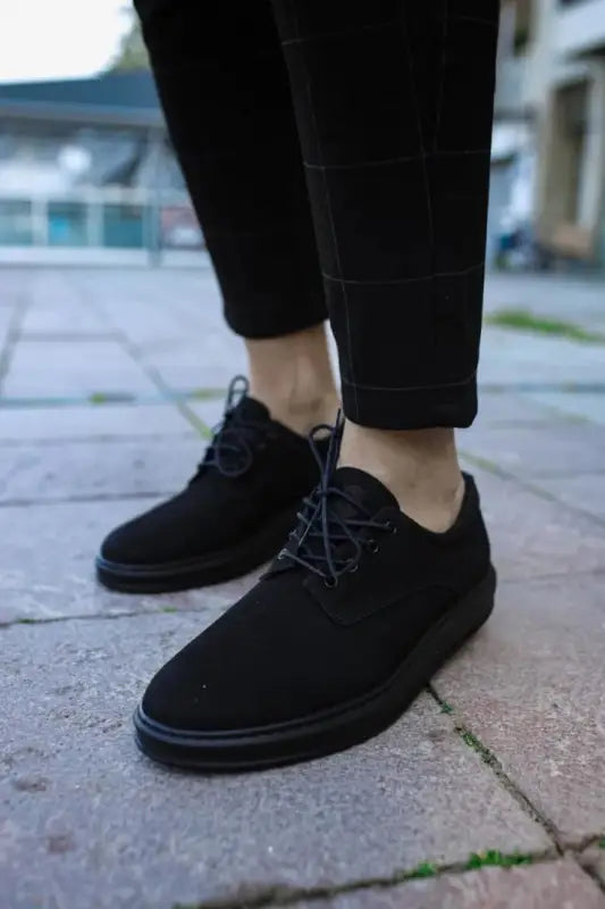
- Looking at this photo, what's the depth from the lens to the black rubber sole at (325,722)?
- It's about 100 cm away.
